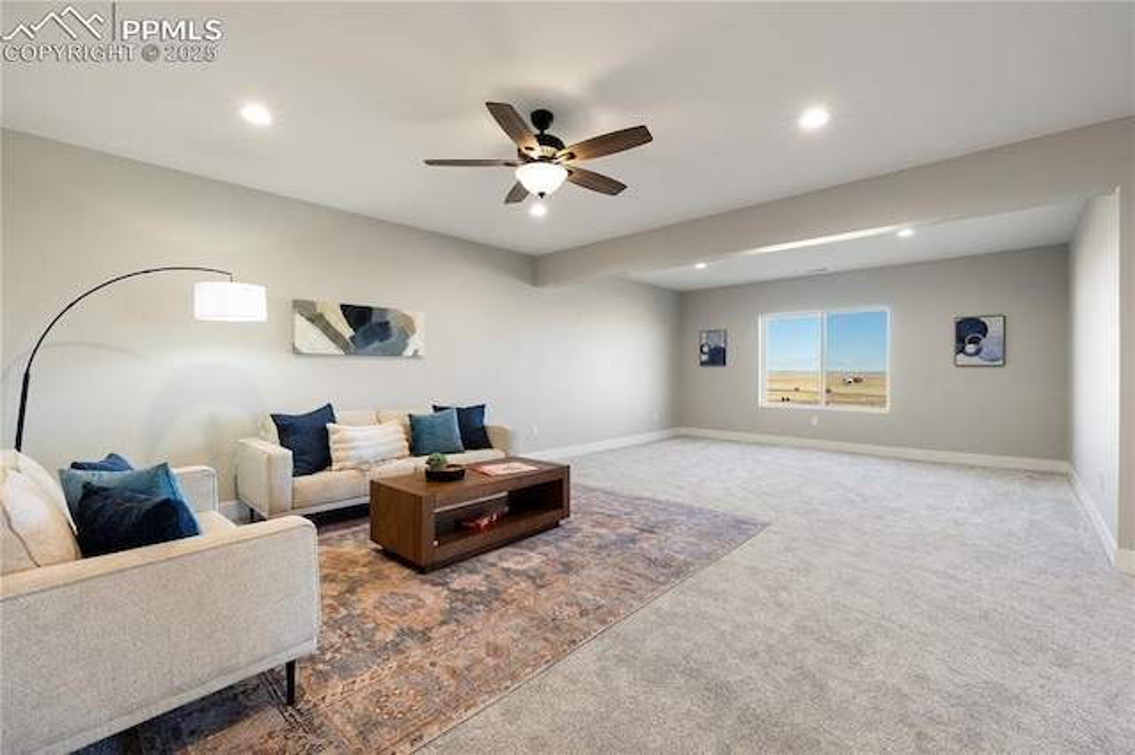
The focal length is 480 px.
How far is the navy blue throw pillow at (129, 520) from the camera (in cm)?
149.0
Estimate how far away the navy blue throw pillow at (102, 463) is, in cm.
211.9
